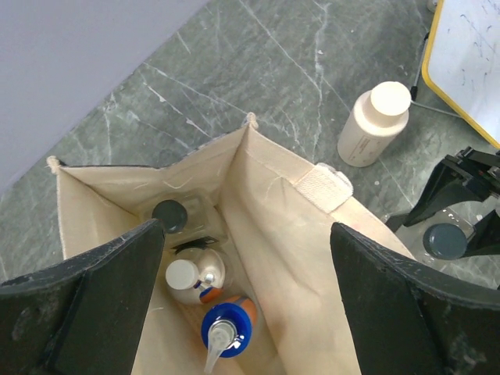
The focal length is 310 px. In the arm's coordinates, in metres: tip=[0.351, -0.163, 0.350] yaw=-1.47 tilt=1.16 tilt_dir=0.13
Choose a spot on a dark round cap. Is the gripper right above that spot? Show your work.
Dark round cap: pixel (445, 241)
Going straight down, the gripper lands at: (268, 263)
Gap right in the image ≈ 0.171 m
Gap up in the image ≈ 0.010 m
Image right, in the arm's axes = (cos(yaw), sin(yaw)) = (cos(-1.47), sin(-1.47)) = (0.101, -0.995)
Image up, in the arm's axes = (-sin(yaw), cos(yaw)) = (0.995, 0.101)
Move = gap right × image right + gap up × image up = 0.171 × (0.101, -0.995) + 0.010 × (0.995, 0.101) = (0.027, -0.169) m
New position = tip + move = (0.351, -0.163) + (0.027, -0.169) = (0.378, -0.332) m
Distance to move = √(0.027² + (-0.169)²) = 0.171 m
Lined up (within 0.02 m)? 0.171 ≥ 0.02, so no
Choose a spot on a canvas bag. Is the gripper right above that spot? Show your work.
Canvas bag: pixel (280, 202)
Going straight down, the gripper lands at: (268, 263)
Gap right in the image ≈ 0.016 m
Gap up in the image ≈ 0.045 m
Image right, in the arm's axes = (cos(yaw), sin(yaw)) = (cos(-1.47), sin(-1.47)) = (0.101, -0.995)
Image up, in the arm's axes = (-sin(yaw), cos(yaw)) = (0.995, 0.101)
Move = gap right × image right + gap up × image up = 0.016 × (0.101, -0.995) + 0.045 × (0.995, 0.101) = (0.046, -0.011) m
New position = tip + move = (0.351, -0.163) + (0.046, -0.011) = (0.397, -0.174) m
Distance to move = √(0.046² + (-0.011)²) = 0.047 m
Lined up (within 0.02 m)? 0.047 ≥ 0.02, so no
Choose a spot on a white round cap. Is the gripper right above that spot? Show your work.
White round cap: pixel (181, 275)
Going straight down, the gripper lands at: (268, 263)
Gap right in the image ≈ -0.086 m
Gap up in the image ≈ -0.019 m
Image right, in the arm's axes = (cos(yaw), sin(yaw)) = (cos(-1.47), sin(-1.47)) = (0.101, -0.995)
Image up, in the arm's axes = (-sin(yaw), cos(yaw)) = (0.995, 0.101)
Move = gap right × image right + gap up × image up = -0.086 × (0.101, -0.995) + (-0.019) × (0.995, 0.101) = (-0.028, 0.084) m
New position = tip + move = (0.351, -0.163) + (-0.028, 0.084) = (0.323, -0.079) m
Distance to move = √((-0.028)² + 0.084²) = 0.089 m
Lined up (within 0.02 m)? 0.089 ≥ 0.02, so no
